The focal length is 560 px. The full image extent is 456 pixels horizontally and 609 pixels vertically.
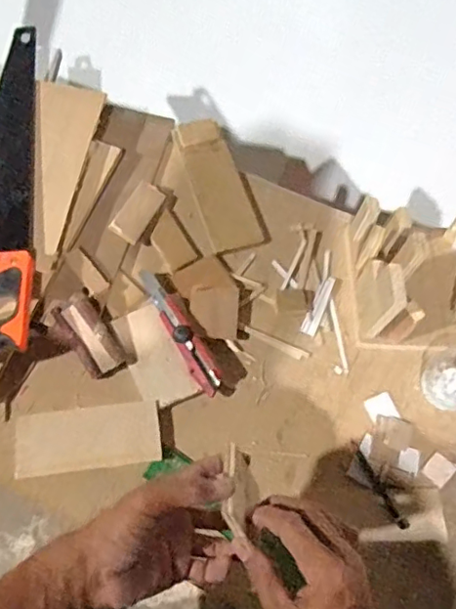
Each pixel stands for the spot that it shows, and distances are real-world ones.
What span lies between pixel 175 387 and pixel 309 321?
196 mm

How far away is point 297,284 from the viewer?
0.747 m

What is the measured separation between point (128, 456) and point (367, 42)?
855 mm

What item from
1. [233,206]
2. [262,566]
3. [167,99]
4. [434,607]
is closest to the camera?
[262,566]

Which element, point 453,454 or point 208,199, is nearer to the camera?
point 453,454

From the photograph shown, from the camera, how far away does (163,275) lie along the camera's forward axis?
28.96 inches

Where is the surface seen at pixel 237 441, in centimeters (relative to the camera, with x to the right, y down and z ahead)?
(1.1, 16.2, 65.5)

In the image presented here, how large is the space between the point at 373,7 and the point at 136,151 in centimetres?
53.8

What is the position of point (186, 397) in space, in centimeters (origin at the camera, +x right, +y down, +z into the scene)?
(-4.9, 11.0, 65.7)

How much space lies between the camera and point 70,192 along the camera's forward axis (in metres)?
0.714

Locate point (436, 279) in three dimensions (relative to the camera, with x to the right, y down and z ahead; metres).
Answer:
(0.276, -0.033, 0.756)

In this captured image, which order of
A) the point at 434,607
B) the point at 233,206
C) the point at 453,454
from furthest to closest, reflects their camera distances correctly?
the point at 233,206 > the point at 453,454 > the point at 434,607

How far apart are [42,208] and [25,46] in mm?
264

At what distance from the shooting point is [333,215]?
79.9 cm

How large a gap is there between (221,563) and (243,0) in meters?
0.981

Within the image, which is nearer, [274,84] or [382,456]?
[382,456]

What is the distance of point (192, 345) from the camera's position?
0.671m

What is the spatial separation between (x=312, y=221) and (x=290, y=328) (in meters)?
0.168

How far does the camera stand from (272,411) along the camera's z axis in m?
0.677

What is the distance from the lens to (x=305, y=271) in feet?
2.485

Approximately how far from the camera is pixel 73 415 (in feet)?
2.116

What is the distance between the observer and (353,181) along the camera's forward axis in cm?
114.4

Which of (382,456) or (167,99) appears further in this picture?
(167,99)
